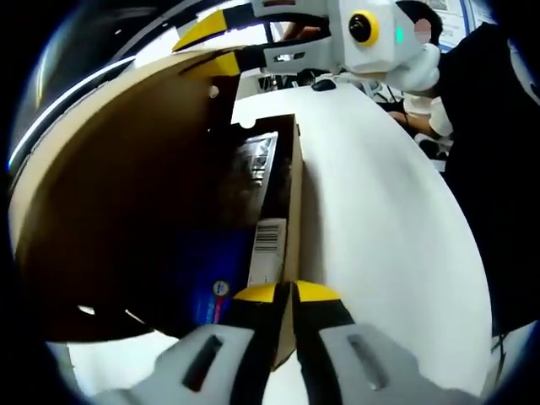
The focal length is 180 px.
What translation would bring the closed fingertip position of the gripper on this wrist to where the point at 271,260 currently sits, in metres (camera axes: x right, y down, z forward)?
(-0.007, -0.005, 0.016)

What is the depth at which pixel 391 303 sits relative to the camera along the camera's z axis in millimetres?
145

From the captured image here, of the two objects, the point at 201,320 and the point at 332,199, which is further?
the point at 332,199

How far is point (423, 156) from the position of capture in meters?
0.26

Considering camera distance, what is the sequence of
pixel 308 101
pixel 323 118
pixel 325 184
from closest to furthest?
pixel 325 184, pixel 323 118, pixel 308 101

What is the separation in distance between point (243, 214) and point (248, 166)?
0.08 m

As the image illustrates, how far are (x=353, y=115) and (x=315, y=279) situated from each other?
405 millimetres

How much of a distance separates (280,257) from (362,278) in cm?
10.4

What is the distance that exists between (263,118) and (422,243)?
0.956 ft

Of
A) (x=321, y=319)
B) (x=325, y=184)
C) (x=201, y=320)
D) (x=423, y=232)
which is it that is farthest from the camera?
(x=325, y=184)

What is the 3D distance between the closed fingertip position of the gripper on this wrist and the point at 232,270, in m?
0.05

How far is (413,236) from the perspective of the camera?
0.18 metres

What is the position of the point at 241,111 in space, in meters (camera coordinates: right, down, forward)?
(-0.141, -0.318, 0.541)

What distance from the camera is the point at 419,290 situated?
0.14m

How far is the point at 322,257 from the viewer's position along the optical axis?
0.20m

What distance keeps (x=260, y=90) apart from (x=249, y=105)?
2.37 meters

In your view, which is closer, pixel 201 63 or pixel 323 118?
pixel 201 63

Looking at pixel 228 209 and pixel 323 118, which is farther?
pixel 323 118

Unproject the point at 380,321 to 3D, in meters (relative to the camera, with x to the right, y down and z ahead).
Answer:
(0.104, 0.124, 0.136)

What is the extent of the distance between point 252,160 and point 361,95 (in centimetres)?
50.8

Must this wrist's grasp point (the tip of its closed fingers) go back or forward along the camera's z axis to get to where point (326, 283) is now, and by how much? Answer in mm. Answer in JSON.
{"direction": "forward", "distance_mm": 54}

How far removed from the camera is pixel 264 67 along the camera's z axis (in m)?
0.11

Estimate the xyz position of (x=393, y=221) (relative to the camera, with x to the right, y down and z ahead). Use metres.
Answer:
(0.149, 0.023, 0.204)

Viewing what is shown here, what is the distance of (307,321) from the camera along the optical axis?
68 millimetres

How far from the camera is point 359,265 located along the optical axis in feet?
0.60

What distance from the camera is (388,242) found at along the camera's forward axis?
0.19 meters

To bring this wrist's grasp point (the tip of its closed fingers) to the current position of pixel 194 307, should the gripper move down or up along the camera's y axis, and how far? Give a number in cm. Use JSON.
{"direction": "down", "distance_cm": 4.6}
